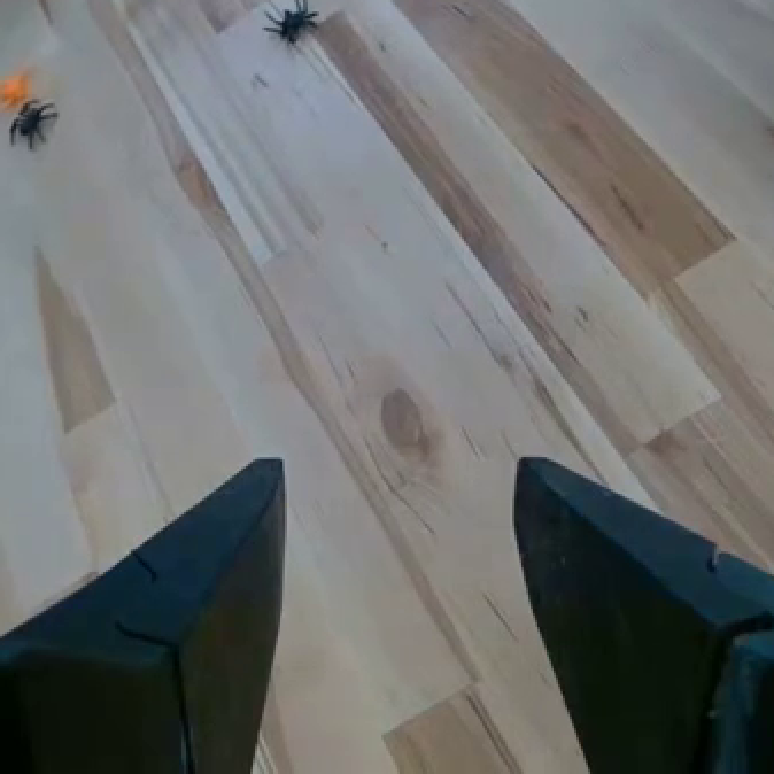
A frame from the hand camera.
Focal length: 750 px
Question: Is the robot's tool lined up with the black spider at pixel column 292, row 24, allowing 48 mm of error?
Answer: no

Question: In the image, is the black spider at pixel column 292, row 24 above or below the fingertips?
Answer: above

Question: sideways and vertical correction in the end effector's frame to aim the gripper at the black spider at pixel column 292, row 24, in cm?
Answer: left by 3.8 cm / up by 8.6 cm

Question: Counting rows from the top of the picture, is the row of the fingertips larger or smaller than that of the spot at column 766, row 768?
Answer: smaller

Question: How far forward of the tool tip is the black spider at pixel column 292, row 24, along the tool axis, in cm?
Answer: 35.9 cm

